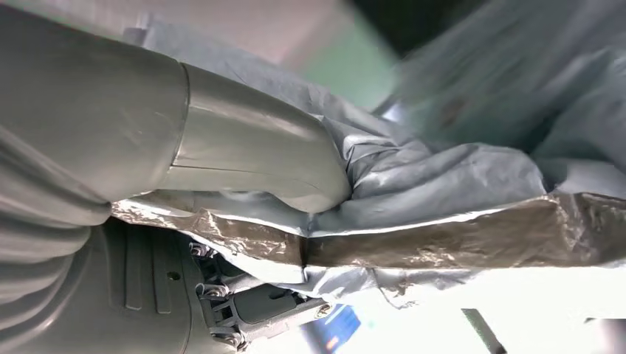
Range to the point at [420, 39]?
29 centimetres
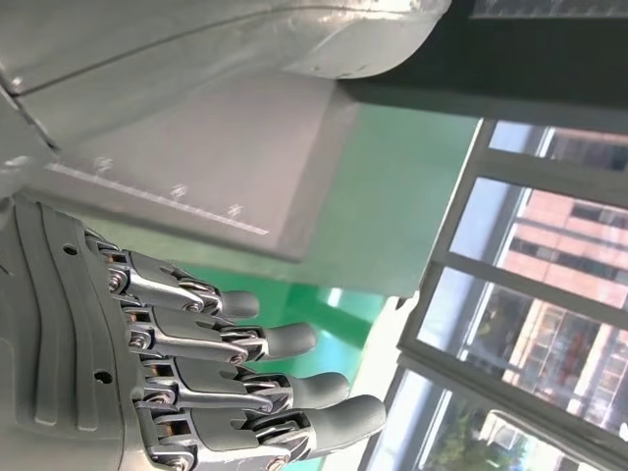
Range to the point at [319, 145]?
33 centimetres
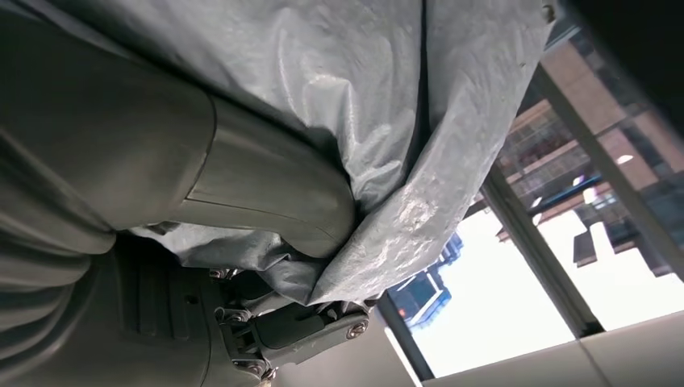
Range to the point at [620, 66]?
20 centimetres
